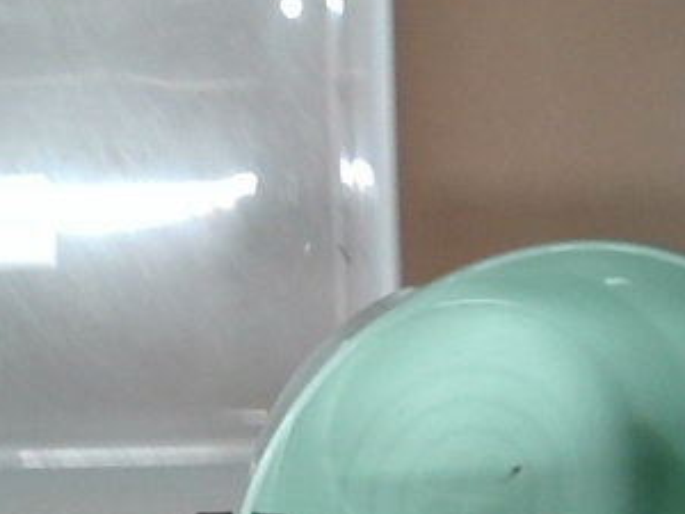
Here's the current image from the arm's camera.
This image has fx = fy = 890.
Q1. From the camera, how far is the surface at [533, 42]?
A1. approx. 0.377 meters

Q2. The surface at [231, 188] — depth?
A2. approx. 0.378 meters

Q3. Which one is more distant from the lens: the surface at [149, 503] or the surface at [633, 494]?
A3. the surface at [149, 503]

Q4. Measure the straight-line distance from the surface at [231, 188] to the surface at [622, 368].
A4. approx. 0.225 meters

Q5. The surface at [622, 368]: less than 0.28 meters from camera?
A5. yes

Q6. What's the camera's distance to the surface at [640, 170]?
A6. approx. 0.380 meters

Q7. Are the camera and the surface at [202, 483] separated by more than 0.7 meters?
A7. no

